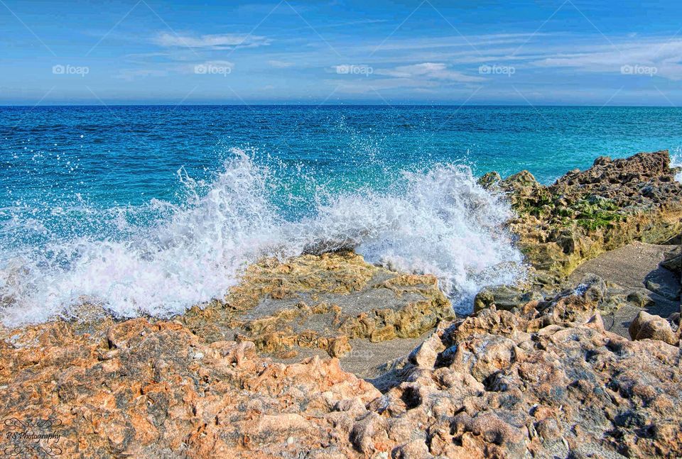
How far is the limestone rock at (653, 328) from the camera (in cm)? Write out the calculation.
Edge pixels: (628, 328), (678, 334)
Physical size ≈ 38.8 cm
Size in the image = √((678 - 628)² + (334 - 328)²) = 50 px
Focal length ≈ 450 px
Depth = focal length · physical size / size in the image = 450 · 38.8 / 50 = 349.2 cm
